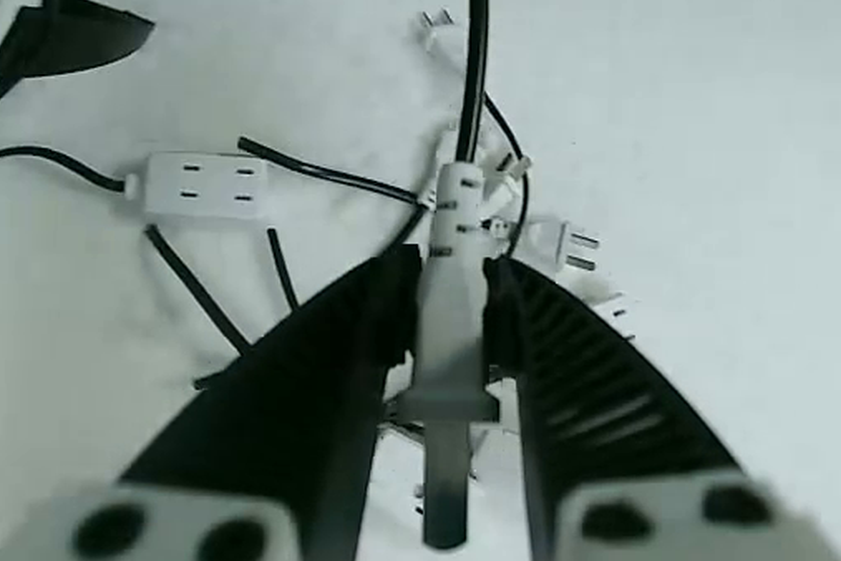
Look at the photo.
<question>Find the true width of the white outlet block at (x=208, y=183).
A: 2.7 cm
B: 10.3 cm
C: 5.3 cm</question>
<answer>A</answer>
<question>Next, the distance between the white two-prong plug at (x=543, y=243) and the white outlet block at (x=208, y=183).
A: 15.3 cm
B: 7.2 cm</question>
<answer>A</answer>
